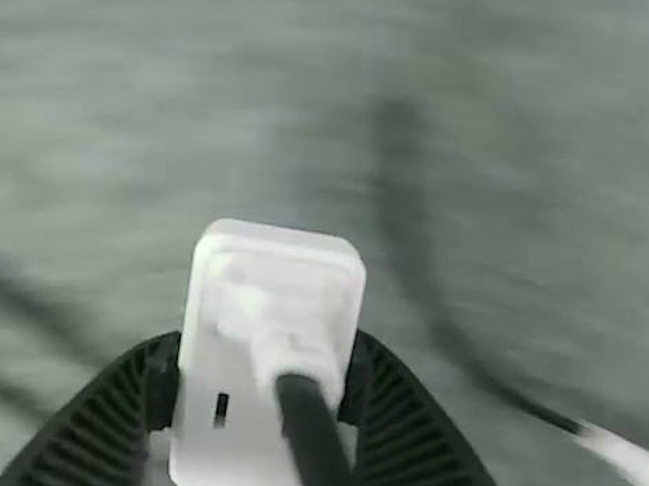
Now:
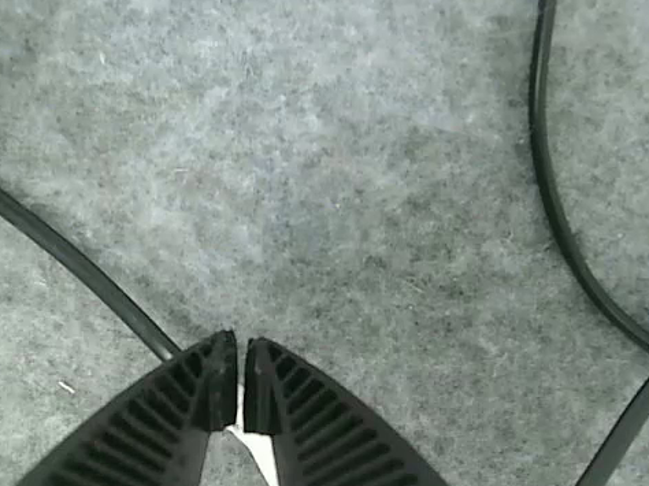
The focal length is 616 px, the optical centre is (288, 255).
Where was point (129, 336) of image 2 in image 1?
hidden
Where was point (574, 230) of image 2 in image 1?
[470, 335]
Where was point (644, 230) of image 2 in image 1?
[527, 326]
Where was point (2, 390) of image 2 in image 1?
out of view
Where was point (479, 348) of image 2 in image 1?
hidden
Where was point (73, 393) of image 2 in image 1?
out of view
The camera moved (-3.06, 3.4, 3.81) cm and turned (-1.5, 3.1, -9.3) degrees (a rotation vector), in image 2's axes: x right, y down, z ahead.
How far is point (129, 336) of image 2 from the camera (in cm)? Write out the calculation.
Match in image 1: hidden, so can't triangulate
Depth by eye ≈ 15.4 cm
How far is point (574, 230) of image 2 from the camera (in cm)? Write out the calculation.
Match in image 1: (470, 335)
Lens distortion: small
Without the rotation = (470, 335) rotated by (1.5, -3.1, 9.3) degrees = (420, 343)
Parallax in x = 420 - 574 = -154 px
Pixels from centre = 420 - 288 = 132 px
Depth = (focal length × move right - pixels from centre × move ahead) / parallax = (616 × (-3.06) - 132 × 3.81) / (-154) = (-1884.96 - 502.92) / (-154) = -2387.88 / (-154) = 15.5 cm
